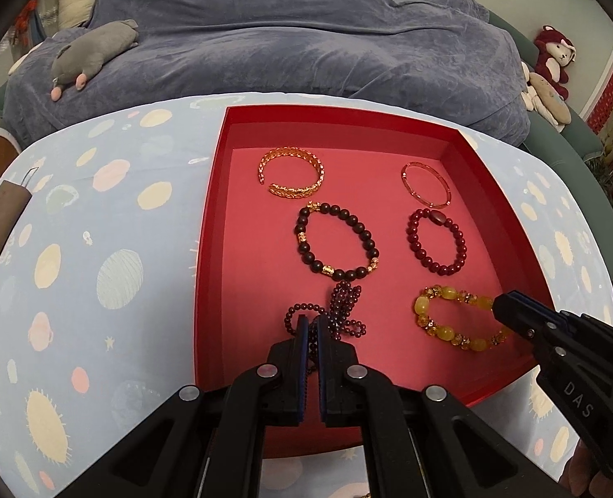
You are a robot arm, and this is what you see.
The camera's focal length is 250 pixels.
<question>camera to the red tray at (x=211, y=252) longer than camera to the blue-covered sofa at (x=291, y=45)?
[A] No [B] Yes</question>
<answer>[A]</answer>
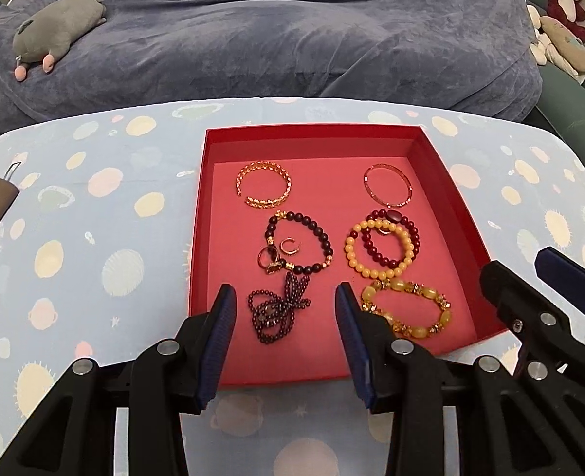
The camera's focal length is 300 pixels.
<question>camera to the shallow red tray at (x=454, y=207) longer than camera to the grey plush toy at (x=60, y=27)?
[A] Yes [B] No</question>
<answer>[B]</answer>
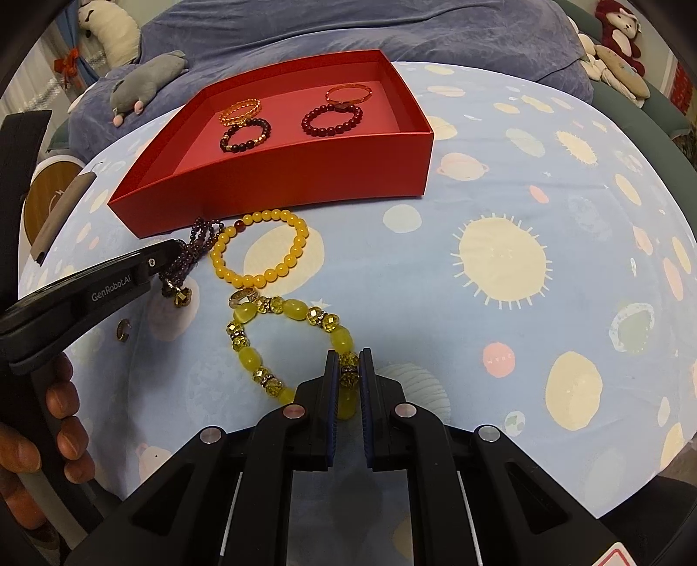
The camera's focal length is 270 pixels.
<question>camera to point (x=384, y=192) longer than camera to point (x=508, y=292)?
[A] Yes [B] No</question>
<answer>[A]</answer>
